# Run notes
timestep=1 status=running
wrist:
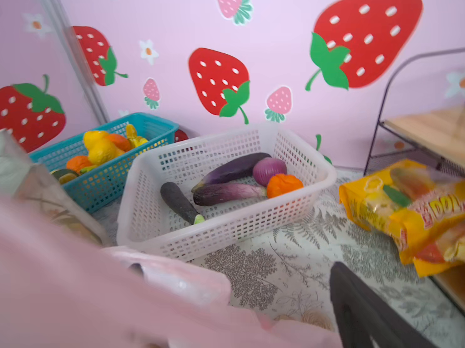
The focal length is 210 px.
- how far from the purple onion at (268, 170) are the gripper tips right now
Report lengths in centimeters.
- About 35.2 cm from the purple onion at (268, 170).
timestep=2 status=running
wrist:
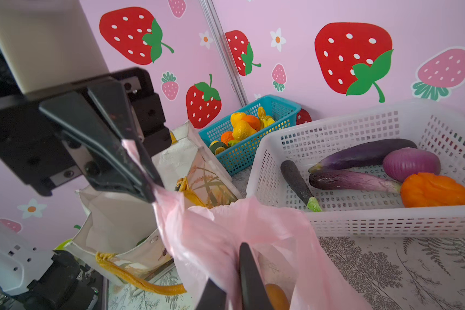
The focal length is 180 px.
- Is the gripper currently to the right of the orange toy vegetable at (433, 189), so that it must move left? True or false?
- false
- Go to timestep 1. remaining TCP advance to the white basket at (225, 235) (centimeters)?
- 18.6 cm or so.
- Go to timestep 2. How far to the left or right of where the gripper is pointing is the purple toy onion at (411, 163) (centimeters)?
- Probably 30.2 cm to the right.
